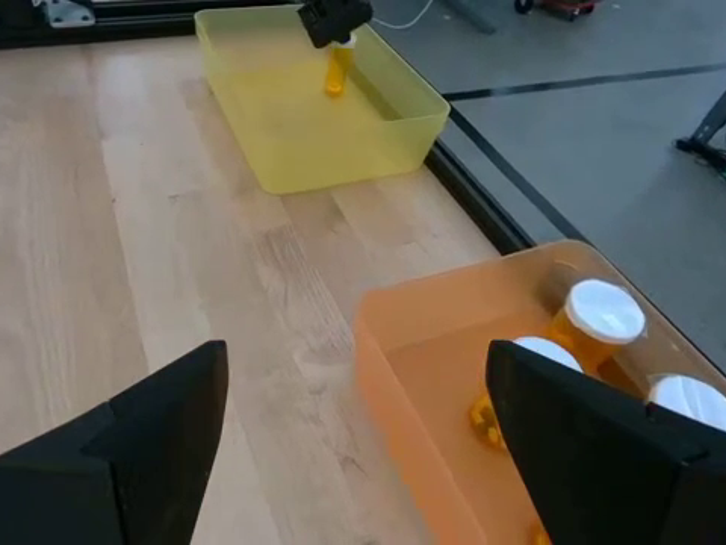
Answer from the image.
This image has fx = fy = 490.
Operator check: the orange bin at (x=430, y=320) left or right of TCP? right
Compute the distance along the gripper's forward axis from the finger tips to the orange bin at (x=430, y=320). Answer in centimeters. 20.9 centimeters
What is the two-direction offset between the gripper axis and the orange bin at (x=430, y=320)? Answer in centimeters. right 7.2 centimeters / down 9.1 centimeters
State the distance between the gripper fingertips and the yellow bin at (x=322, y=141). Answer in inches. 13.0 inches
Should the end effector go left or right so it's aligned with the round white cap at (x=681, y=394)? right
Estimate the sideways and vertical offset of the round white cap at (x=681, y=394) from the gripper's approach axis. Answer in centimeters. right 19.1 centimeters / down 9.7 centimeters
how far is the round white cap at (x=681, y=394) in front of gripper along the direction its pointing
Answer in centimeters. 12.9 centimeters
